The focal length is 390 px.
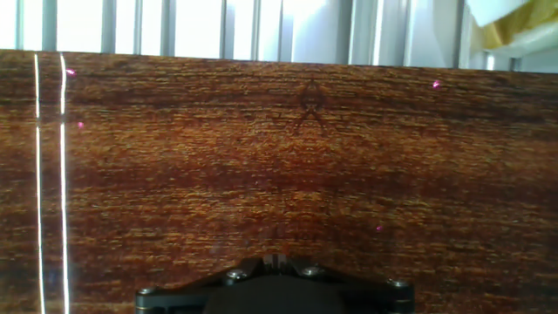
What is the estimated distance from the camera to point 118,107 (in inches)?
10.62

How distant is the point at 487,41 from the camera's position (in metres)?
0.259

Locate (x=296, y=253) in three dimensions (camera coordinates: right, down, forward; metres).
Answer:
(0.011, 0.071, 0.281)

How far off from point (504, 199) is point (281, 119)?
0.548ft

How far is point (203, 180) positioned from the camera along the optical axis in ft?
0.904

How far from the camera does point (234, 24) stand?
0.889ft

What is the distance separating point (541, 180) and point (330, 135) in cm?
15.3

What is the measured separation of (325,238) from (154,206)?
12.3 cm

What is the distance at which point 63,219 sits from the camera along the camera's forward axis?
0.905 ft

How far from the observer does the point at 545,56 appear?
0.891ft

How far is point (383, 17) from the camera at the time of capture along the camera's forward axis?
0.893ft

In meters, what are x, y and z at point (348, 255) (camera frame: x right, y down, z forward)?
(0.048, 0.073, 0.281)

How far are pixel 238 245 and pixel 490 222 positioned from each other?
179 millimetres

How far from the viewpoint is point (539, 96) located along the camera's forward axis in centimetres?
27.4

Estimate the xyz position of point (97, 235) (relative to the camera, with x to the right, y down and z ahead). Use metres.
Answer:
(-0.129, 0.058, 0.277)

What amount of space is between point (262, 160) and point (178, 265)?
96 millimetres

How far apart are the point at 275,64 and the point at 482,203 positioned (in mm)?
176

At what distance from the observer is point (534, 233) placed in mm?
281
